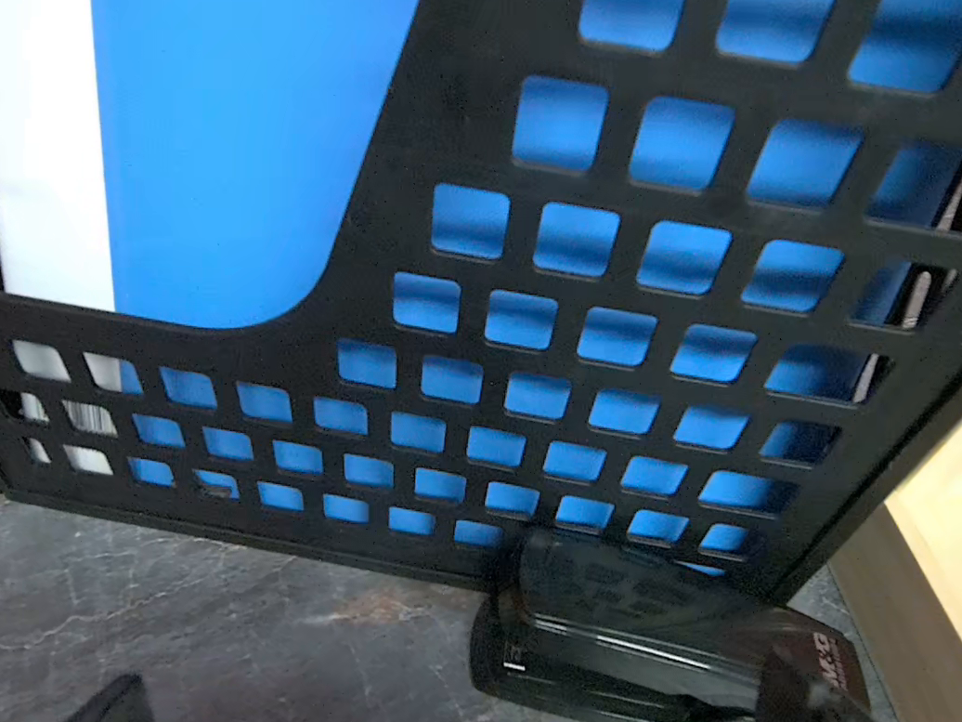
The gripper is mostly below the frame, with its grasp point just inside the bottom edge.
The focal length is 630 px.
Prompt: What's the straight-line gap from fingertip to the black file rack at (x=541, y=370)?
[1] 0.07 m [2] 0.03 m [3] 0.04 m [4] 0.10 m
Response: 1

